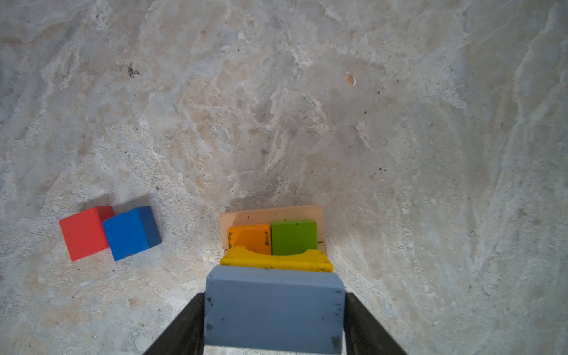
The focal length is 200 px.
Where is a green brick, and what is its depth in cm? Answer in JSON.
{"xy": [294, 234], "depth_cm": 12.9}
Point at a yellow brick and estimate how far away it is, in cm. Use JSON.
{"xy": [312, 260], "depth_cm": 10.5}
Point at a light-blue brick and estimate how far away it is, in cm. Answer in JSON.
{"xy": [273, 309], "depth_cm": 8.2}
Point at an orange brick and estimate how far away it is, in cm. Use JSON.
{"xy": [253, 237], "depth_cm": 13.1}
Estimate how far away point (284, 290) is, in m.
0.08
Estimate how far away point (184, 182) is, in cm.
16.1
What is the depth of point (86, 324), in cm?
16.1
